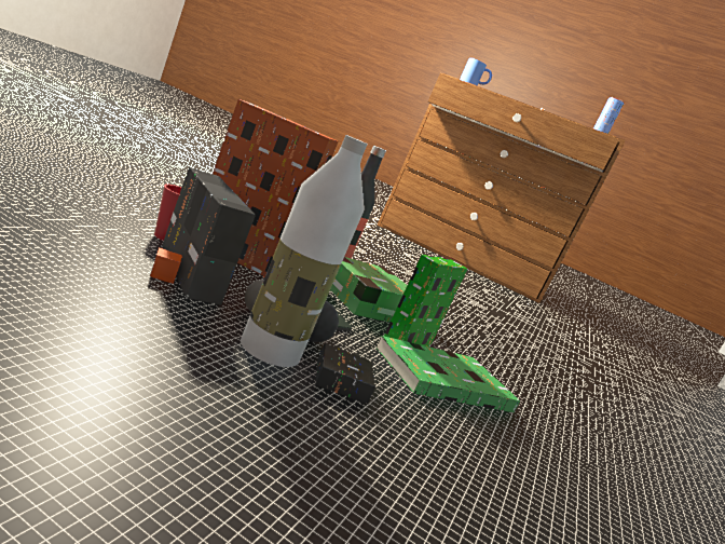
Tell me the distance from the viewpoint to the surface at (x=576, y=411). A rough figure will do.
113cm.

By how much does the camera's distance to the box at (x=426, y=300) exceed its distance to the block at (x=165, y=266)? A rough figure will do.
14cm.

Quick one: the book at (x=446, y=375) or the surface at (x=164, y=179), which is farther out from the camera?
The surface at (x=164, y=179).

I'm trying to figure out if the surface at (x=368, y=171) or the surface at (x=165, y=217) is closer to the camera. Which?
The surface at (x=165, y=217).

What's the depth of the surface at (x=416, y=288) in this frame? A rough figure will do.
102cm.

